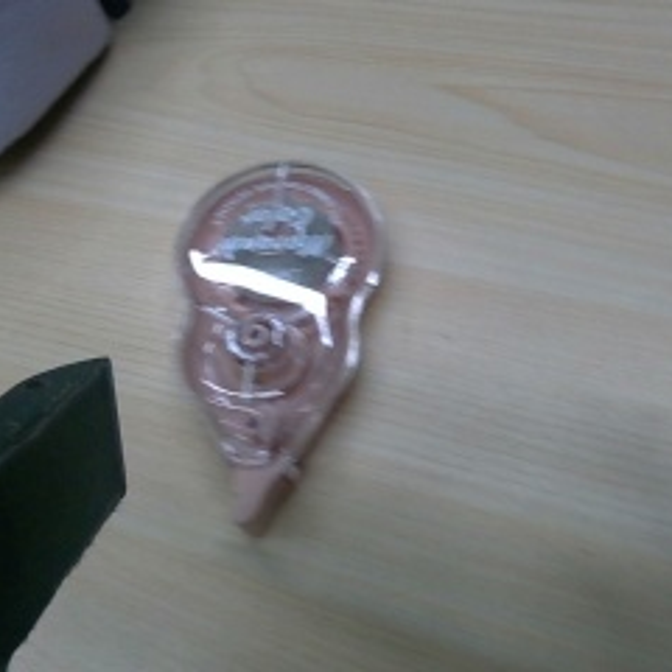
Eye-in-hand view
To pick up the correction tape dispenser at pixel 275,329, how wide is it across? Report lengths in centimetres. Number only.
4.1

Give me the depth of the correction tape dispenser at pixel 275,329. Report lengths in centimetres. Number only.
13.6

